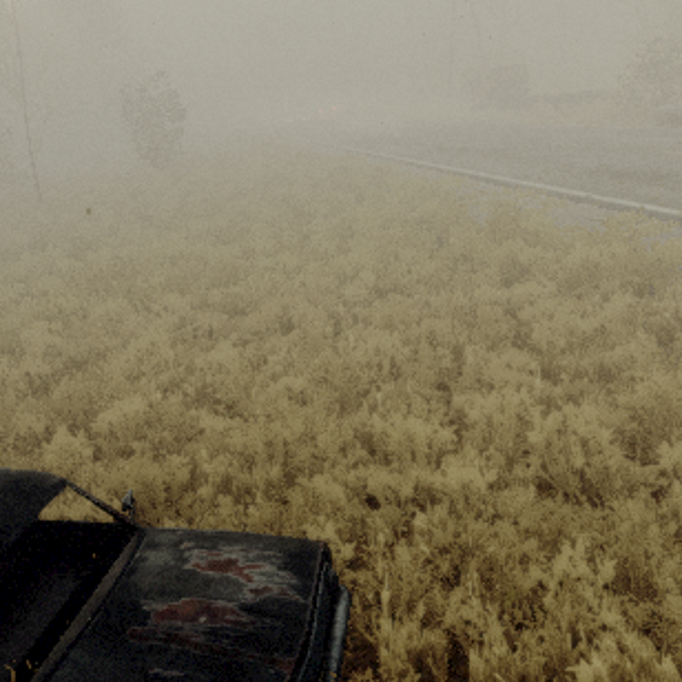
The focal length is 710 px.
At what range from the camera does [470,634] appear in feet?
14.3

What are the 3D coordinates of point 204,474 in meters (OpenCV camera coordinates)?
(-1.25, 1.17, 6.43)

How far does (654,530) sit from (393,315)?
15.1ft

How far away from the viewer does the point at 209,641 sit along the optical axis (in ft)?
11.9

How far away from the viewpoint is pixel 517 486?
5.72 m

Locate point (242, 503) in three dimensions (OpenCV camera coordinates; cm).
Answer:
(-88, 136, 625)

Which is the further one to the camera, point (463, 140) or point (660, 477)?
point (463, 140)

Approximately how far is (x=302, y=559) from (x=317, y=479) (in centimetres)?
148

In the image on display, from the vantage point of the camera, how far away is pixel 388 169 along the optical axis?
22298 millimetres

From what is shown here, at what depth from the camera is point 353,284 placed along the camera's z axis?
10859 millimetres

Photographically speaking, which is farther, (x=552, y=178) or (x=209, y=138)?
(x=209, y=138)

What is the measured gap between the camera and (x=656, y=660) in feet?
13.9

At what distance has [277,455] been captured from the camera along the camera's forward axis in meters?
6.34

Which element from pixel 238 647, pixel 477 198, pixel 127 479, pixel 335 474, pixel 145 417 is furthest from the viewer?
pixel 477 198

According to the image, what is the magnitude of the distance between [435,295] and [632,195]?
656cm

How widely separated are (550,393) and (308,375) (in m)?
2.54

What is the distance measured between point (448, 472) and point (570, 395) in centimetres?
223

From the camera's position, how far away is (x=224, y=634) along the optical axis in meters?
3.66

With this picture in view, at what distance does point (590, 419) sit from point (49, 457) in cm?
441

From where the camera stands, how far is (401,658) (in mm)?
3999

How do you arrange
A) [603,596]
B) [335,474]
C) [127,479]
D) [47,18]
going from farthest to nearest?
[47,18]
[335,474]
[127,479]
[603,596]
